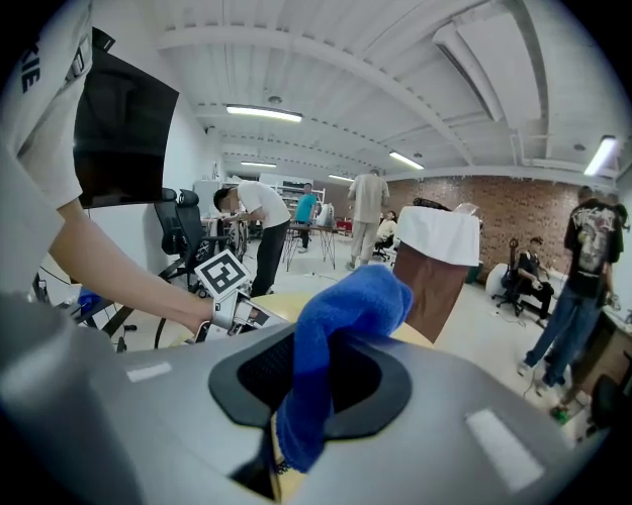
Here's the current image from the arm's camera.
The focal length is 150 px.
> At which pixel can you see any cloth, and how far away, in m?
(334, 306), 0.08 m
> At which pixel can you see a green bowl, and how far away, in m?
Green bowl not found.
